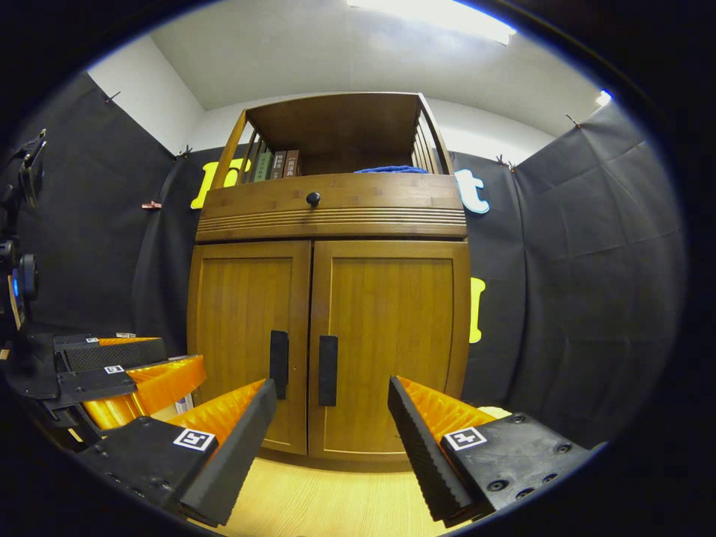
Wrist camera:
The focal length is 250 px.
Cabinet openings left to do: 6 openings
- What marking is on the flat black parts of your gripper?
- They carry small square black-and-white markers.
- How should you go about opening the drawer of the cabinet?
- Grip the round knob and pull gently.
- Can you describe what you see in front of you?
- A brown wooden cabinet with two closed doors and a drawer stands on a light wood-look surface, with books and something blue on its open top shelf. Black cloth hangs around it, with yellow and light blue letter shapes partly visible behind the cabinet. Black and orange gripper fingers reach in from the bottom, and another similar gripper is at the left.
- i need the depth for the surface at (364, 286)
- About 15.9 inches.
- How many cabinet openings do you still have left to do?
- I still have 6 openings left to do.
